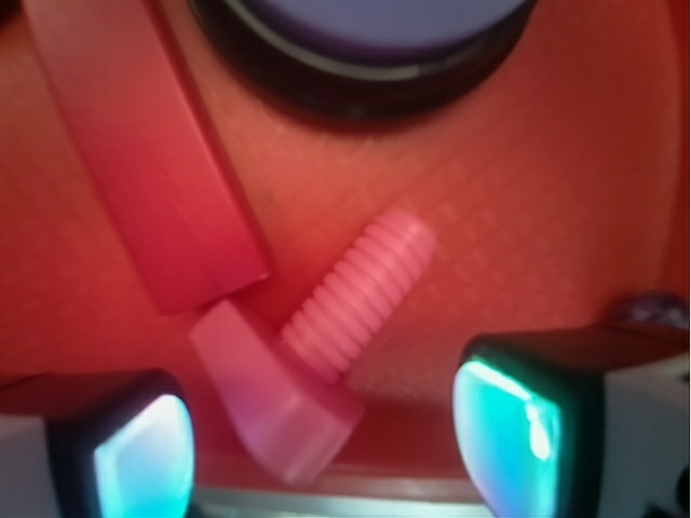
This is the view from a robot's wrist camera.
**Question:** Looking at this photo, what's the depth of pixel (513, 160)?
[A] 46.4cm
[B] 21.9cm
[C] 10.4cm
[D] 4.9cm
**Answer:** [C] 10.4cm

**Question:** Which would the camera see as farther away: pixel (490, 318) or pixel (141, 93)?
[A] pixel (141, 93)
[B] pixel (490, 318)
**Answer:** [B] pixel (490, 318)

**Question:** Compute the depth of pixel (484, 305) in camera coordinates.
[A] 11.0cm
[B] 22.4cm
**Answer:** [A] 11.0cm

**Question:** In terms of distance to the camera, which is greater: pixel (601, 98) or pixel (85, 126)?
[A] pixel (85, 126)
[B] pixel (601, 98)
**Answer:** [B] pixel (601, 98)

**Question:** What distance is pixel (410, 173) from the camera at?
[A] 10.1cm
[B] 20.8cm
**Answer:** [A] 10.1cm

